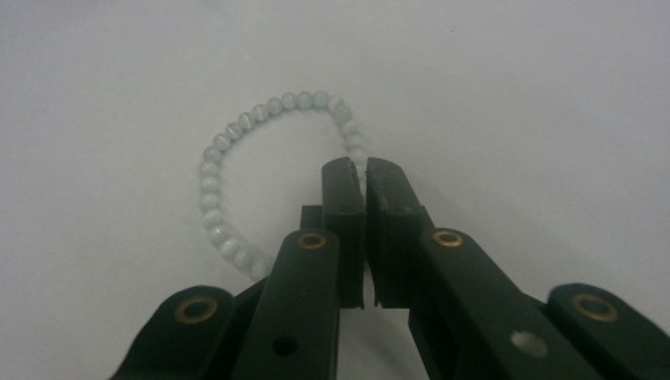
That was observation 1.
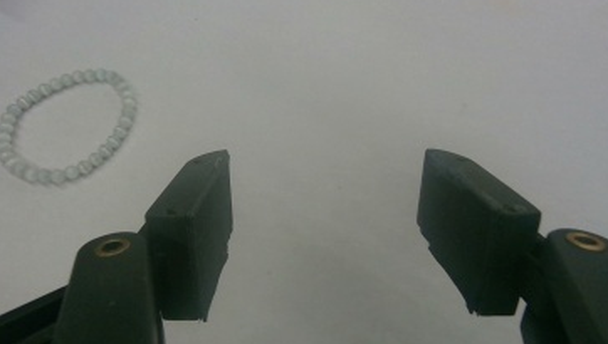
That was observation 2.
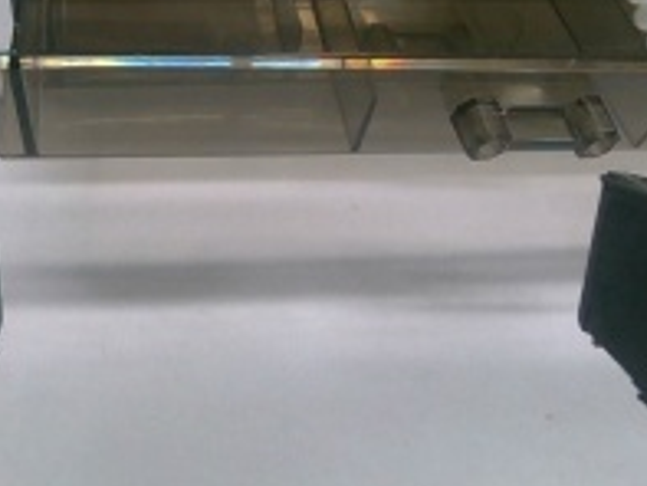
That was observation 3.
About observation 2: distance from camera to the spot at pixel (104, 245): 7cm
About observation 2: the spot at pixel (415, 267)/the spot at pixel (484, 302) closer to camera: the spot at pixel (484, 302)
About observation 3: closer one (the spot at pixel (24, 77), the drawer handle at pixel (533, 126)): the spot at pixel (24, 77)
